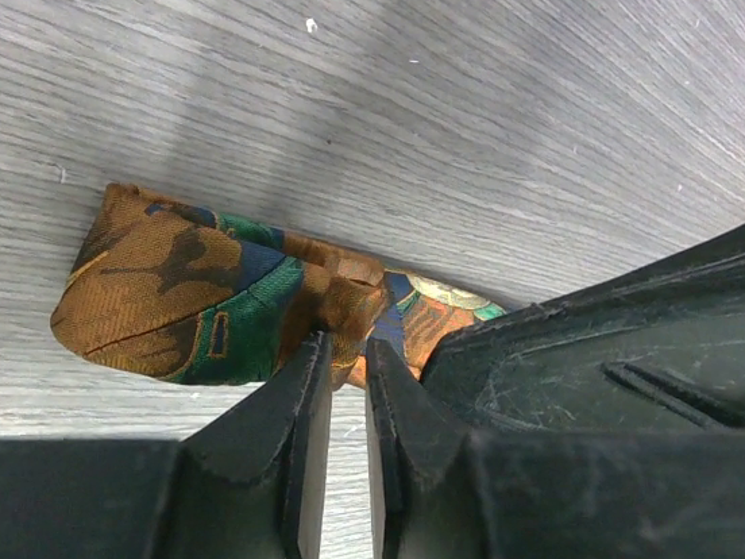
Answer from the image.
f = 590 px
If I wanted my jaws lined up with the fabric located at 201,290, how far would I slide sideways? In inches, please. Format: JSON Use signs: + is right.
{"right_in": -1.1}
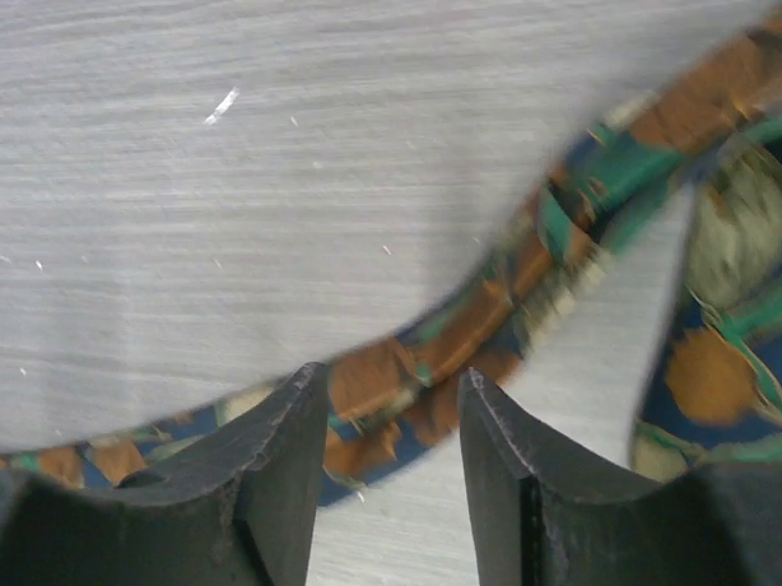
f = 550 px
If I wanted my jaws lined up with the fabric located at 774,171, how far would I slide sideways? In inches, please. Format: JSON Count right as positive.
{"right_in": 5.1}
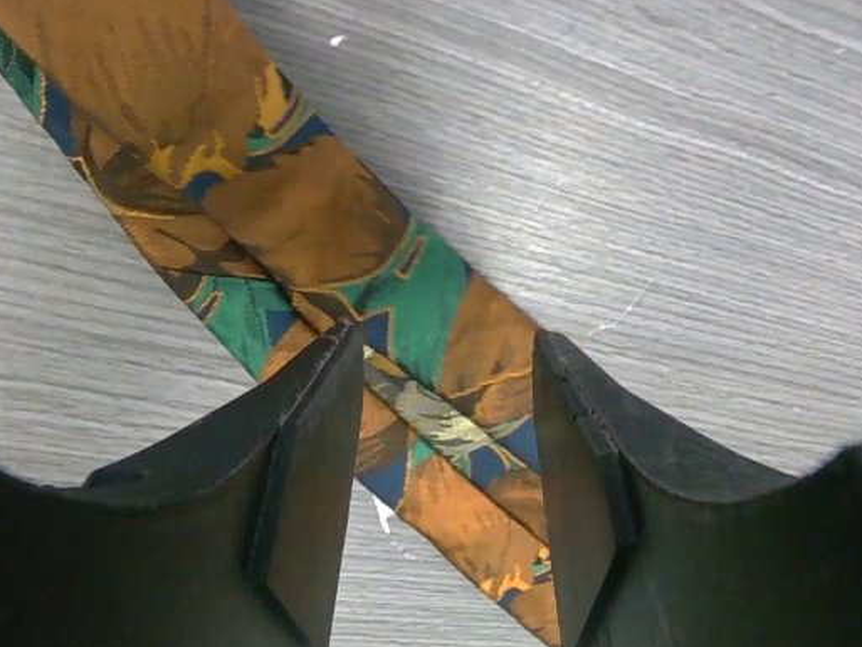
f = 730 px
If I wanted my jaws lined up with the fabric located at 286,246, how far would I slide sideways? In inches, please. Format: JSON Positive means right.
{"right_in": -1.4}
